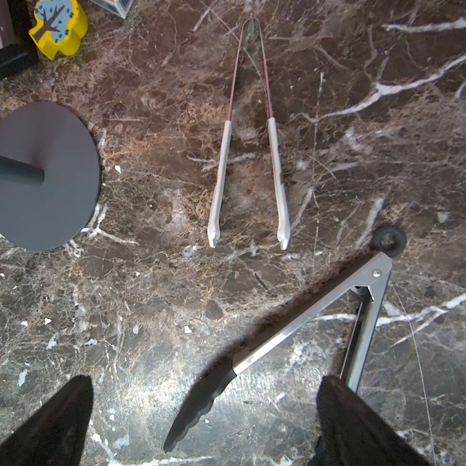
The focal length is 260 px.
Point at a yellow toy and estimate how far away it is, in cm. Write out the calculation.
Position in the image: (57, 34)
Edges: (30, 29), (87, 29)
Span in pixels = 87 - 30 = 57 px
True span ~ 5.4 cm
Depth = focal length * true span / span in pixels = 260 * 5.4 / 57 = 24.6 cm
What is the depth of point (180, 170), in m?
0.24
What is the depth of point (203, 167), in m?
0.24
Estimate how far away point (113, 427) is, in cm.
25.9
